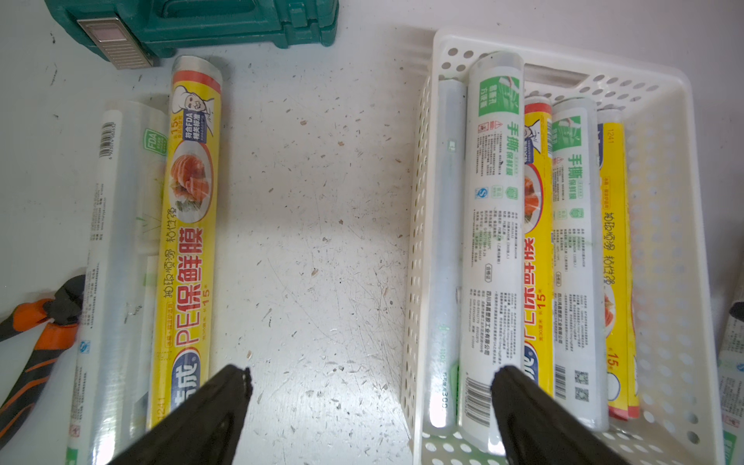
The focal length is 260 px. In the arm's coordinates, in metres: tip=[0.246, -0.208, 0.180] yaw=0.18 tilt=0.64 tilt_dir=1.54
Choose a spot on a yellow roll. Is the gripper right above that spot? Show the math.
Yellow roll: at (189, 225)
Where the gripper would land: (344, 312)
Offset right in the image ≈ -0.134 m
Offset up in the image ≈ 0.074 m
Image right, in the arm's axes = (cos(yaw), sin(yaw)) = (cos(0.18), sin(0.18)) = (0.984, 0.179)
Image up, in the arm's axes = (-sin(yaw), cos(yaw)) = (-0.179, 0.984)
Move = offset right * image right + offset up * image up = -0.134 * (0.984, 0.179) + 0.074 * (-0.179, 0.984) = (-0.145, 0.049) m
New position = tip + move = (0.246, -0.208) + (-0.145, 0.049) = (0.101, -0.159) m
Distance to move = sqrt((-0.145)^2 + 0.049^2) = 0.153 m
Lined up (within 0.02 m)? 0.153 >= 0.02, so no
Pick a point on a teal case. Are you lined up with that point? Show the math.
Teal case: at (225, 19)
Where the gripper would land: (344, 312)
Offset right in the image ≈ -0.116 m
Offset up in the image ≈ 0.256 m
Image right, in the arm's axes = (cos(yaw), sin(yaw)) = (cos(0.18), sin(0.18)) = (0.984, 0.179)
Image up, in the arm's axes = (-sin(yaw), cos(yaw)) = (-0.179, 0.984)
Move = offset right * image right + offset up * image up = -0.116 * (0.984, 0.179) + 0.256 * (-0.179, 0.984) = (-0.160, 0.231) m
New position = tip + move = (0.246, -0.208) + (-0.160, 0.231) = (0.086, 0.023) m
Distance to move = sqrt((-0.160)^2 + 0.231^2) = 0.281 m
Lined up (within 0.02 m)? 0.281 >= 0.02, so no
